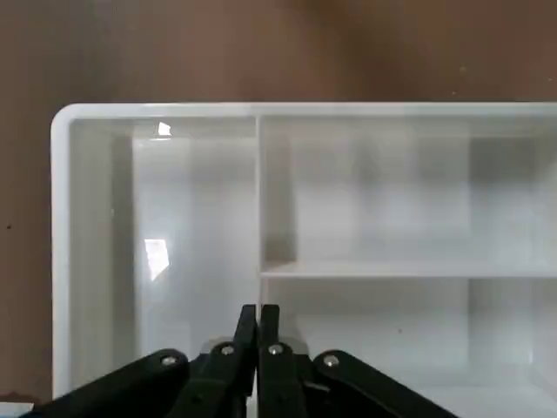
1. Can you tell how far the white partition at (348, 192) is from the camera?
~0.177 meters.
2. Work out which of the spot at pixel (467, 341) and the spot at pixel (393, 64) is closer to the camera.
The spot at pixel (467, 341).
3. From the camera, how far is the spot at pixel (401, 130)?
~0.169 meters.
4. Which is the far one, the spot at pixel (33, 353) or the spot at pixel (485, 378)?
The spot at pixel (33, 353).
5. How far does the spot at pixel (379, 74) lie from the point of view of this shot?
~0.315 meters.
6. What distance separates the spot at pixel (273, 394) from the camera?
~0.080 meters.
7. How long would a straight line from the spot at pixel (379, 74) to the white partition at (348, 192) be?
~0.191 meters.
